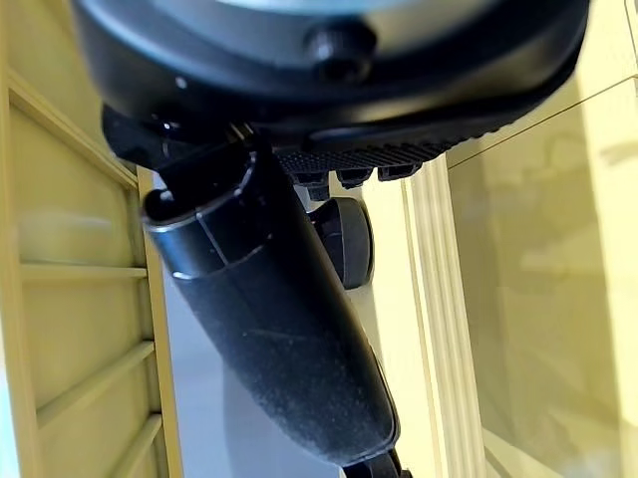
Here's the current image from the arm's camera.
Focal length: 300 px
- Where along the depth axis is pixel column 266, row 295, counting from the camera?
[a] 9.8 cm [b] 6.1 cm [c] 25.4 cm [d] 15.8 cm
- b
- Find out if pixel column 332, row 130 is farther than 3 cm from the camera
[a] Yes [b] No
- a
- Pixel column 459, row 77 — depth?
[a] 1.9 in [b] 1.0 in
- a
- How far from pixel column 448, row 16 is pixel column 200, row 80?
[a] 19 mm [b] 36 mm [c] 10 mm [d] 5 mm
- b
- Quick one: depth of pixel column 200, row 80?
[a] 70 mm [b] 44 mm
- b
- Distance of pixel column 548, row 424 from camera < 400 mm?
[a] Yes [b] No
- b
